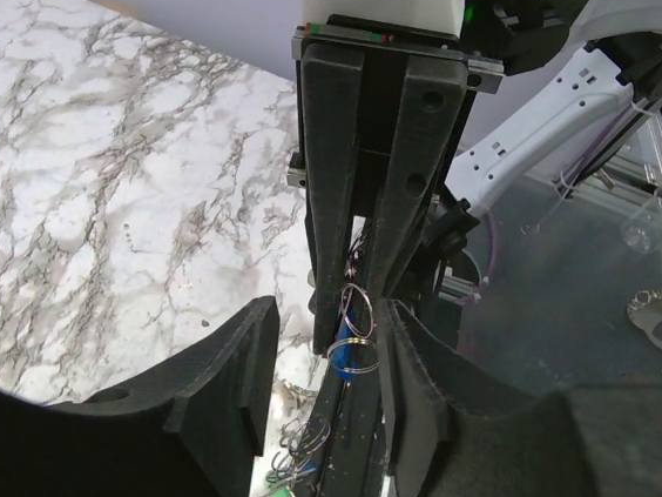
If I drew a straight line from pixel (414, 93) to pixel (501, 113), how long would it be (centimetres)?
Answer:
68.3 cm
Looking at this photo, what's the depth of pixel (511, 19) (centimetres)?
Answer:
24.6 cm
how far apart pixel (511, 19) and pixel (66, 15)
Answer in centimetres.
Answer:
73.7 cm
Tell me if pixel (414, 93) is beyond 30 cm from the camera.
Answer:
nope
